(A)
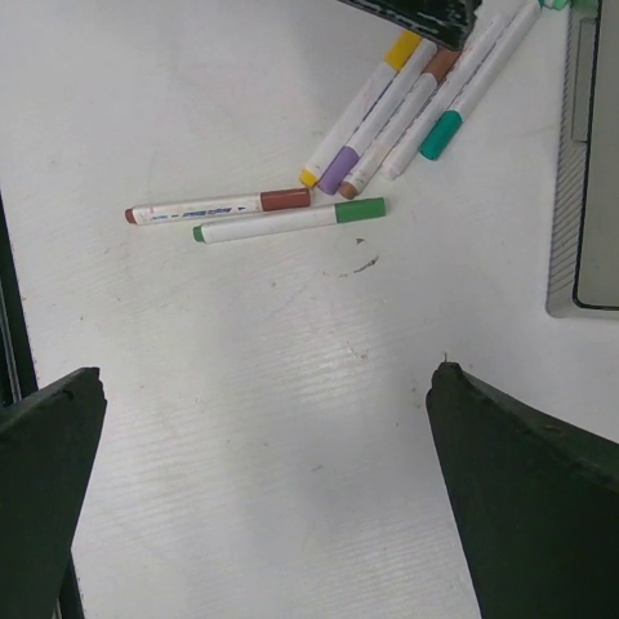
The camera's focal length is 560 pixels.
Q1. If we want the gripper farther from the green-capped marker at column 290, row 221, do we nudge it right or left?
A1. left

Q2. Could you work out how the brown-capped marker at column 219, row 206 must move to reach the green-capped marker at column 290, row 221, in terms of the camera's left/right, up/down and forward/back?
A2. right by 4.6 centimetres, then down by 1.2 centimetres, then back by 1.4 centimetres

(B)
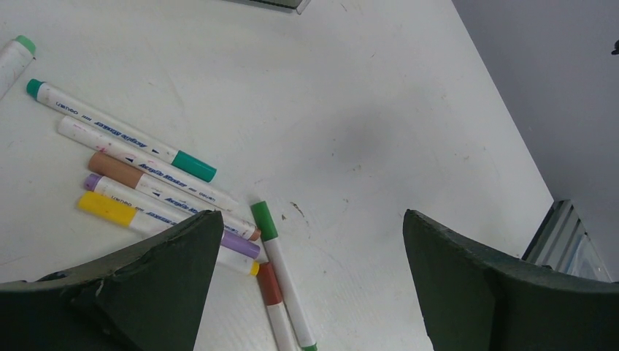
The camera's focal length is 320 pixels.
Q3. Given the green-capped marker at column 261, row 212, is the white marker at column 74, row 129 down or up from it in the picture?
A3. up

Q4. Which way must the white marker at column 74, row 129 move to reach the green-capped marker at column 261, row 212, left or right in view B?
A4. right

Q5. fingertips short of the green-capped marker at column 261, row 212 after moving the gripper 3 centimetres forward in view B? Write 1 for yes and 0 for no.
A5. 1

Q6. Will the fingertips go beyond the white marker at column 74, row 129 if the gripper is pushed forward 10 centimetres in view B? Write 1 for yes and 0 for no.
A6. 1

